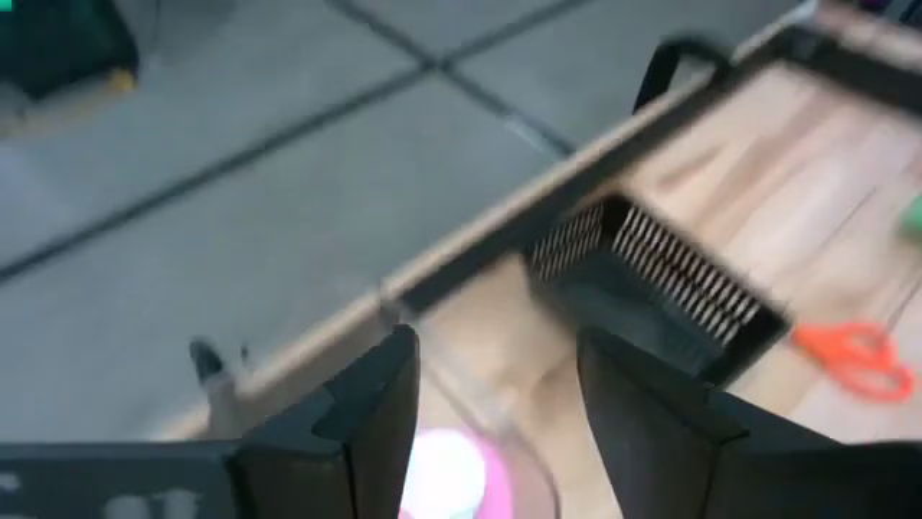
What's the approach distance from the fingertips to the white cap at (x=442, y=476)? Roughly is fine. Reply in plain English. Around 119mm to go.
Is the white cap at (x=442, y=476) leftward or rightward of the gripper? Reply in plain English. Hmm, left.
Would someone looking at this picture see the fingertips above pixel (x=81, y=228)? No.
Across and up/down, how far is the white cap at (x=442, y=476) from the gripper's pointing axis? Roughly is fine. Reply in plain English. It's 23mm to the left and 156mm down.
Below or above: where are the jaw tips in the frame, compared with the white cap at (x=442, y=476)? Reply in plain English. In the frame, the jaw tips are above the white cap at (x=442, y=476).
